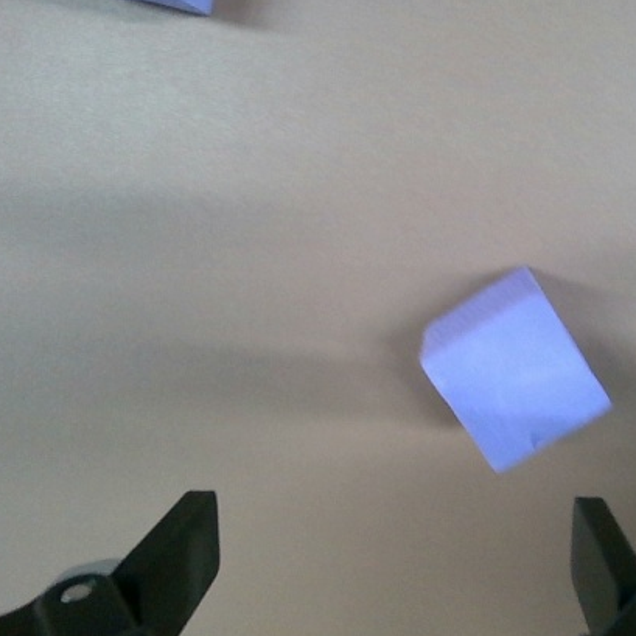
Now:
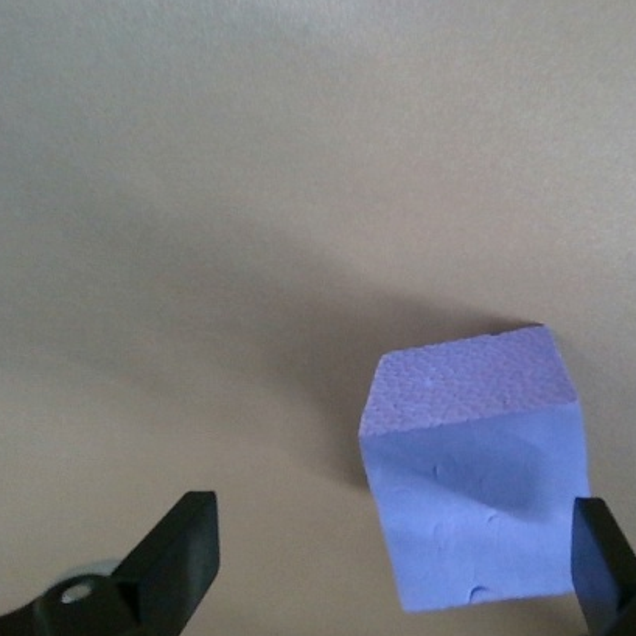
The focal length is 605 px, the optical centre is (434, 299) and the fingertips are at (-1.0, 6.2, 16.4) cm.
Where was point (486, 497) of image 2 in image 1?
[513, 371]
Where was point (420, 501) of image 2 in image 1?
[475, 390]
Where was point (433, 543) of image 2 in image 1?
[494, 417]
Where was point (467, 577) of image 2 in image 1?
[525, 431]
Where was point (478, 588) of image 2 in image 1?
[535, 438]
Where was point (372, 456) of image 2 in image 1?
[435, 376]
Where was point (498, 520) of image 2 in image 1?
[527, 383]
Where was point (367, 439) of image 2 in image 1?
[430, 369]
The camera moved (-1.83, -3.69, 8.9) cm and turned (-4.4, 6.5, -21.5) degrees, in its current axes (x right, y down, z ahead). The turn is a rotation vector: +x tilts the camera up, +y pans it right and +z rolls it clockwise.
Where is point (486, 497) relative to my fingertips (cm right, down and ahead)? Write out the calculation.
In image 1: (513, 371)
Lens distortion: small
Corrected for the turn = (513, 371) rotated by (4.4, -6.5, 21.5) degrees = (422, 336)
Disparity in y = 336 - 497 = -161 px
Pixels from centre = 336 - 299 = 37 px
Depth = (focal length · move down - pixels from centre · move ahead) / disparity = (605 · (-3.69) - 37 · 8.9) / (-161) = (-2232.45 - 329.3) / (-161) = -2561.75 / (-161) = 15.9 cm
Right of the camera = (x - centre x) · depth / focal length = (486 - 434) · 15.9 / 605 = 1.4 cm
Down from the camera = (y - centre y) · depth / focal length = (497 - 299) · 15.9 / 605 = 5.2 cm
From the fingertips = (right, down, depth) - fingertips = (1.4, 5.2, 15.9) - (-1.0, 6.2, 16.4) = (2.4, -1.0, -0.5) cm
Between the fingers? maybe
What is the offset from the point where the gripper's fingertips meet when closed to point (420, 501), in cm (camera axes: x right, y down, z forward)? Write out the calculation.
In image 1: (475, 390)
Lens distortion: small
Corrected for the turn = (475, 390) rotated by (4.4, -6.5, 21.5) degrees = (380, 340)
Disparity in y = 340 - 501 = -161 px
Pixels from centre = 340 - 299 = 41 px
Depth = (focal length · move down - pixels from centre · move ahead) / disparity = (605 · (-3.69) - 41 · 8.9) / (-161) = (-2232.45 - 364.9) / (-161) = -2597.35 / (-161) = 16.1 cm
Right of the camera = (x - centre x) · depth / focal length = (420 - 434) · 16.1 / 605 = -0.4 cm
Down from the camera = (y - centre y) · depth / focal length = (501 - 299) · 16.1 / 605 = 5.4 cm
From the fingertips = (right, down, depth) - fingertips = (-0.4, 5.4, 16.1) - (-1.0, 6.2, 16.4) = (0.6, -0.8, -0.3) cm
Between the fingers? yes
